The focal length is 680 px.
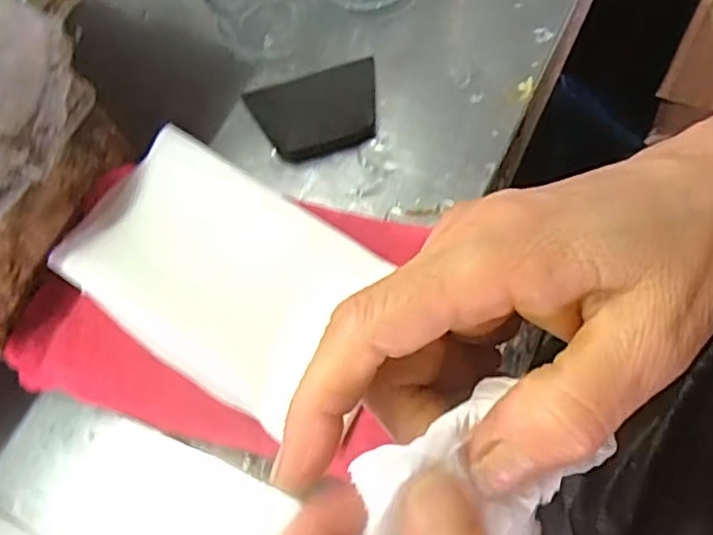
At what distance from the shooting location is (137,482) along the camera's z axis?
1.067 ft

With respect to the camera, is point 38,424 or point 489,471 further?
point 38,424

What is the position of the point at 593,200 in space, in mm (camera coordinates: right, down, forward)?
(58, -17, 165)

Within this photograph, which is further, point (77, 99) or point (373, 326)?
point (77, 99)

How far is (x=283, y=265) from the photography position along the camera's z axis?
11.90 inches

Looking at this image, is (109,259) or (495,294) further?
(109,259)

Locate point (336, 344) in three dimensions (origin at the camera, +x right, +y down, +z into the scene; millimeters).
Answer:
(-5, 18, 159)

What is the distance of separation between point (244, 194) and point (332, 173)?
0.080 metres

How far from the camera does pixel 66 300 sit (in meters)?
0.303

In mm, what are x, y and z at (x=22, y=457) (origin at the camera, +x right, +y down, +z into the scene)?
(-163, 93, 340)

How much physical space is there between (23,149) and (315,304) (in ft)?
0.441

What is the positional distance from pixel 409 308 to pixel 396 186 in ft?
0.713

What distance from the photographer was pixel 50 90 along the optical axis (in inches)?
11.33

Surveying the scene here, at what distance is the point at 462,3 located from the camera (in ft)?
1.359

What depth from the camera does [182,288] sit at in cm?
30.0

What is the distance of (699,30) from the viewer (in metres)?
0.593

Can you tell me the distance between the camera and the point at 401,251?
29.8 centimetres

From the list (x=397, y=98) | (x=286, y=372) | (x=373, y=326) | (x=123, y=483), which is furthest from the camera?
(x=397, y=98)

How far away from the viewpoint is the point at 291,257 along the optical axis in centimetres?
30.2

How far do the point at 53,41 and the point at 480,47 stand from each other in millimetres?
231

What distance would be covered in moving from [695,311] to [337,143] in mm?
253

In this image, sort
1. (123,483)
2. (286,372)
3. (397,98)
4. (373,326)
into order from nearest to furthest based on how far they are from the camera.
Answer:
(373,326)
(286,372)
(123,483)
(397,98)

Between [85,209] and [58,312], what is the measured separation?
57 millimetres
